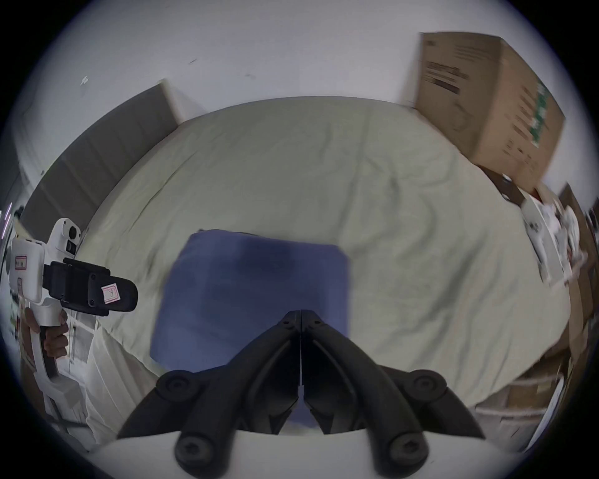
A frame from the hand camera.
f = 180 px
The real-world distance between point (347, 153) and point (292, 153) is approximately 123 millimetres.
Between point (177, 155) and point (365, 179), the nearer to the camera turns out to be point (365, 179).
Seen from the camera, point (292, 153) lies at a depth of 372 millimetres.
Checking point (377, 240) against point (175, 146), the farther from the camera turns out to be point (175, 146).
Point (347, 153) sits 361 millimetres from the camera.
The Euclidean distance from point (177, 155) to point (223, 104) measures 640 millimetres.
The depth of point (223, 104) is 826 millimetres.
